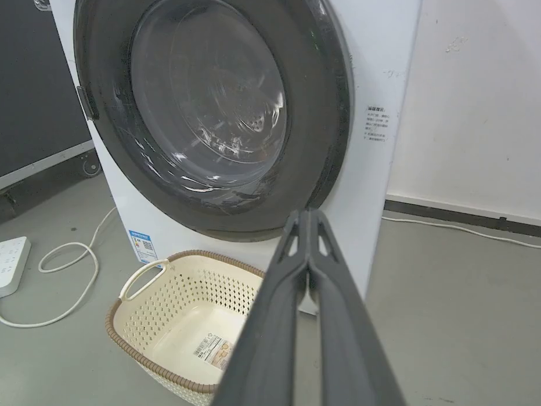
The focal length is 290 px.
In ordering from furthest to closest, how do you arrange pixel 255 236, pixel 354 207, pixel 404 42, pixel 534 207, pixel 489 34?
pixel 534 207, pixel 489 34, pixel 255 236, pixel 354 207, pixel 404 42

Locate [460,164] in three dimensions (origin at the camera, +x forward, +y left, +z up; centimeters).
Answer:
(84.0, -60.2, 12.2)

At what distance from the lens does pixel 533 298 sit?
2.142 ft

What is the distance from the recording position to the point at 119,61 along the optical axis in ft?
1.66

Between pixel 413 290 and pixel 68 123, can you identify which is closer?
pixel 413 290

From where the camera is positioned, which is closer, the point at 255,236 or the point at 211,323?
the point at 255,236

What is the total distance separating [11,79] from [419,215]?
1479 millimetres

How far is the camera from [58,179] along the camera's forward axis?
4.629 ft

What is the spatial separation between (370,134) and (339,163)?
63 millimetres

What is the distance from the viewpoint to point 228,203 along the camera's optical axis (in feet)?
1.72

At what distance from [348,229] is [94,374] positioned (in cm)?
58.7

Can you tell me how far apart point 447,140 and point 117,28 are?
0.87 m

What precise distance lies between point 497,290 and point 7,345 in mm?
1201

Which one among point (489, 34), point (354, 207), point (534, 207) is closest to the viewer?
point (354, 207)

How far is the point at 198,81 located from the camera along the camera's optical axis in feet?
1.66

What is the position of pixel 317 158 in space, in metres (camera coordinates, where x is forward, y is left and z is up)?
(0.396, -0.066, 0.063)

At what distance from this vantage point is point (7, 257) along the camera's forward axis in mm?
897

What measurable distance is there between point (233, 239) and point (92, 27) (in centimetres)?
42.0

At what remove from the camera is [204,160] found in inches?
23.26

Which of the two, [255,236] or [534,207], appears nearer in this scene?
[255,236]

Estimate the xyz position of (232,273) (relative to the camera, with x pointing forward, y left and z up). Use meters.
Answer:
(0.643, 0.083, -0.156)

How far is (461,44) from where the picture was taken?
2.288 feet

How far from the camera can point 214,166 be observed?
23.06 inches
